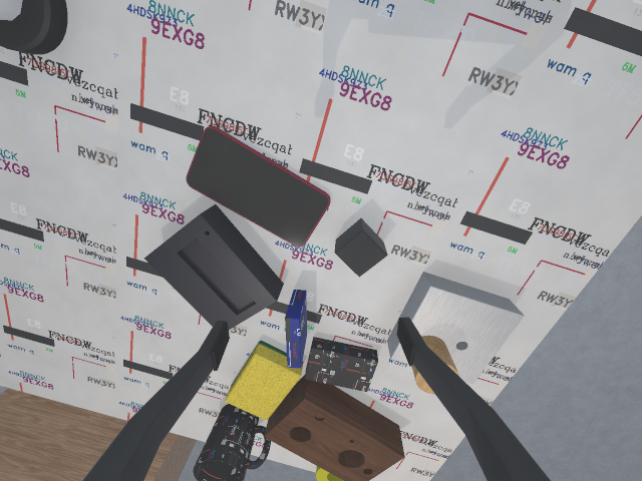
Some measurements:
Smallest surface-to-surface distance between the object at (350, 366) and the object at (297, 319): 9 millimetres
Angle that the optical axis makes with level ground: 67°
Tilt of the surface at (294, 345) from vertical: 89°
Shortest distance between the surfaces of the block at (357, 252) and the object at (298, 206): 28 millimetres
